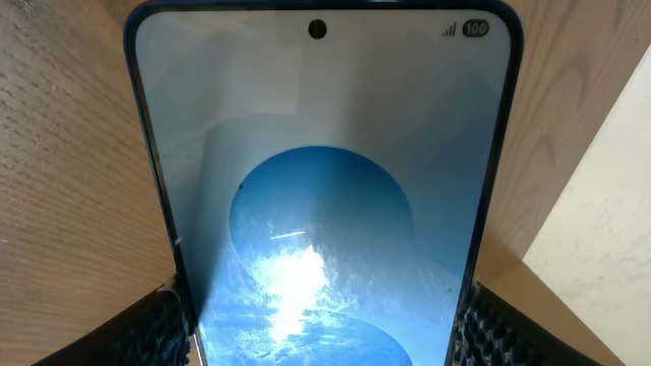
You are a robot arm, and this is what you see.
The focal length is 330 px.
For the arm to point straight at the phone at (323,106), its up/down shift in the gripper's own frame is 6 centimetres up.
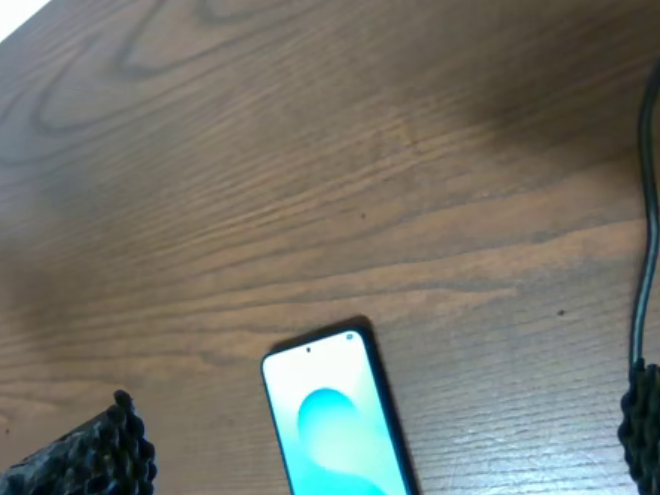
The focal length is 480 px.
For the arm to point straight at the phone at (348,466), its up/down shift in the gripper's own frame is 14 centimetres down.
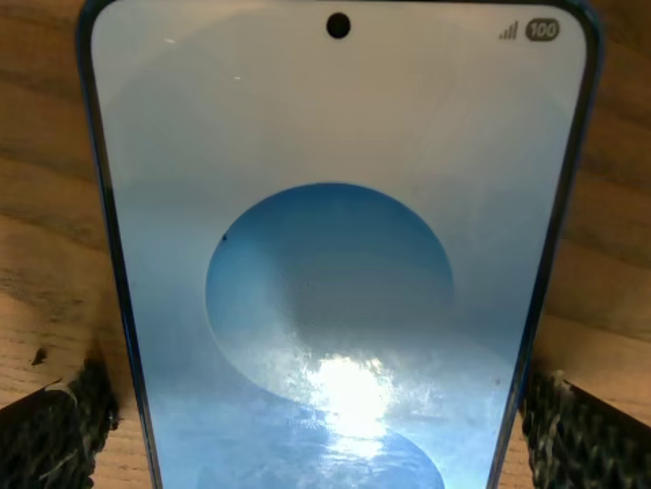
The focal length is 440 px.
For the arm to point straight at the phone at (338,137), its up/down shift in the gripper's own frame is 6 centimetres up.
